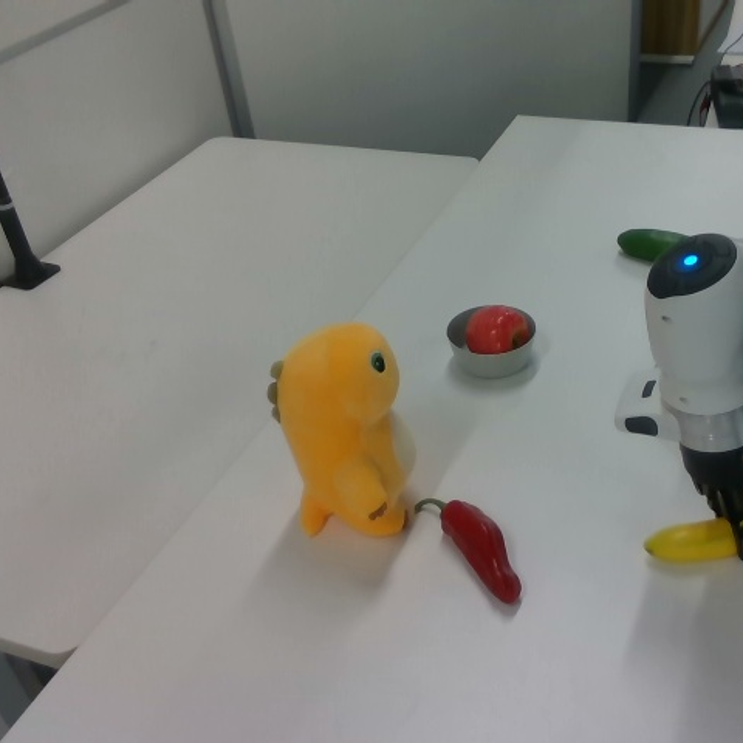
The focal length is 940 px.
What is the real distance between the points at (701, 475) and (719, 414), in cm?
9.2
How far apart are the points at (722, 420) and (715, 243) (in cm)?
15.0
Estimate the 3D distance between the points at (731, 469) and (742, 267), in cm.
20.4
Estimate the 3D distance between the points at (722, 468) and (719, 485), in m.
0.024
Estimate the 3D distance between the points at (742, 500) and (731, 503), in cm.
2.5
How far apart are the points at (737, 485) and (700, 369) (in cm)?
15.5
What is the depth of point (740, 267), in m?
0.716
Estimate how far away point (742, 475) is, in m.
0.841
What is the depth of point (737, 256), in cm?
71.7
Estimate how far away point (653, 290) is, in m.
0.739
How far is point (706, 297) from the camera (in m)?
0.709
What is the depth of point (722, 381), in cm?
75.9
